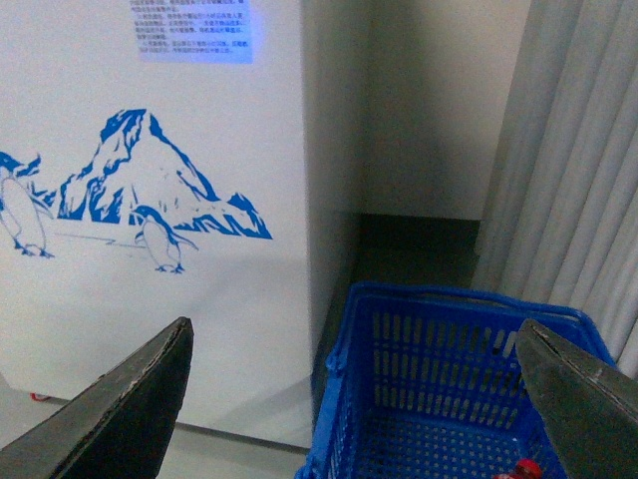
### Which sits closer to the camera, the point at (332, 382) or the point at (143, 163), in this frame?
the point at (143, 163)

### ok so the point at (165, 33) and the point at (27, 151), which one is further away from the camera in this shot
the point at (27, 151)

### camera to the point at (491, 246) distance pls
approx. 0.870 metres

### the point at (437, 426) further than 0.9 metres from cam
no

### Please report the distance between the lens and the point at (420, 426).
approx. 0.650 metres

